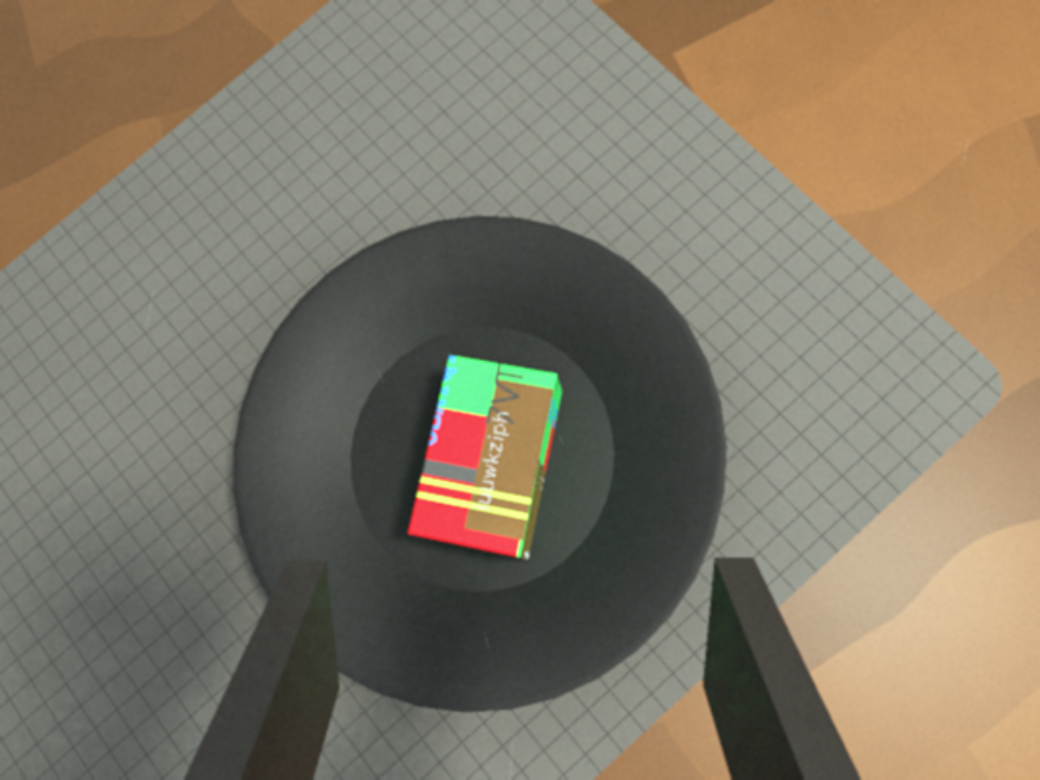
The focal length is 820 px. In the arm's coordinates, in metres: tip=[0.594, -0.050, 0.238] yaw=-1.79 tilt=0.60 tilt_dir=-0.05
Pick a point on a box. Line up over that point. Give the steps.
Box: pixel (486, 457)
Spot straight below the gripper: (575, 596)
Offset right in the picture ≈ -0.027 m
Offset up in the picture ≈ 0.044 m
Picture right, in the arm's axes = (cos(yaw), sin(yaw)) = (cos(-1.79), sin(-1.79)) = (-0.217, -0.976)
Picture up, in the arm's axes = (-sin(yaw), cos(yaw)) = (0.976, -0.217)
Move = offset right · picture right + offset up · picture up = -0.027 · (-0.217, -0.976) + 0.044 · (0.976, -0.217) = (0.049, 0.017) m
Target = tip + move = (0.594, -0.050) + (0.049, 0.017) = (0.643, -0.033) m
Length of the move = √(0.049² + 0.017²) = 0.052 m
Lined up to begin with (within 0.02 m)? 0.052 ≥ 0.02, so no
